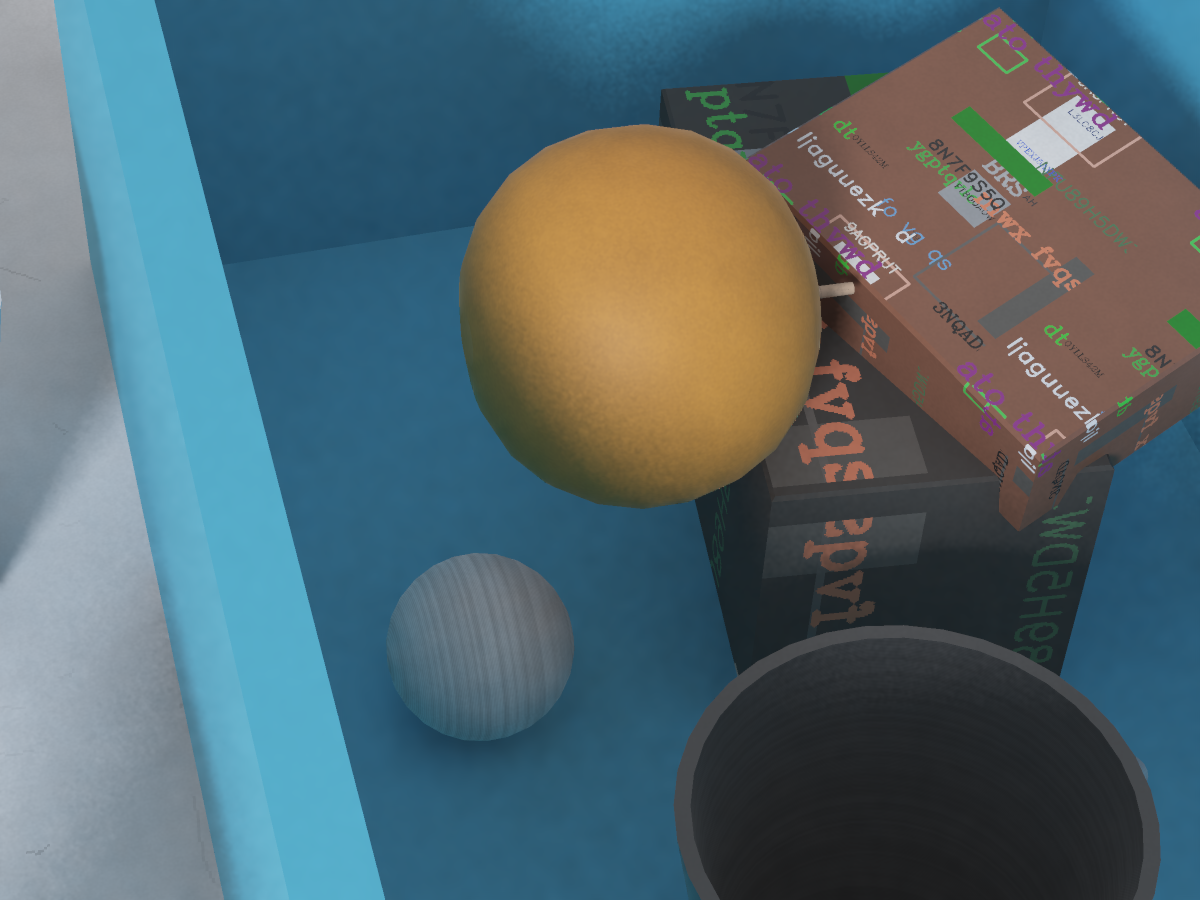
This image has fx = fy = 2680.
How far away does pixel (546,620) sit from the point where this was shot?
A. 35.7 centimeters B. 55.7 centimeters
B
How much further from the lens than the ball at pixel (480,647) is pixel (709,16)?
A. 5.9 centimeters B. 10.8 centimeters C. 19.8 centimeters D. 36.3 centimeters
B
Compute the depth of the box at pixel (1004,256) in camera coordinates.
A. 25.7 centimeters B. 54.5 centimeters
B
